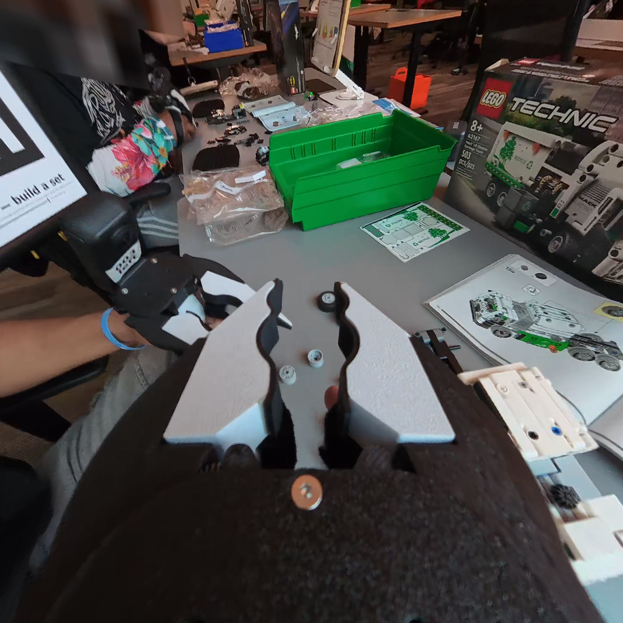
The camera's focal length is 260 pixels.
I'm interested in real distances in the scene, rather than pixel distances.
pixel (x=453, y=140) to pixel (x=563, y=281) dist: 27.7 centimetres
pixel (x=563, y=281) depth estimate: 35.3 centimetres
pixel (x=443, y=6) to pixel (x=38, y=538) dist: 609.7 centimetres
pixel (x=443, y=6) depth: 369.1 centimetres
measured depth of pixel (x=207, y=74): 216.0 centimetres
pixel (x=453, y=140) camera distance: 43.4 centimetres
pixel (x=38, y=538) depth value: 30.4 centimetres
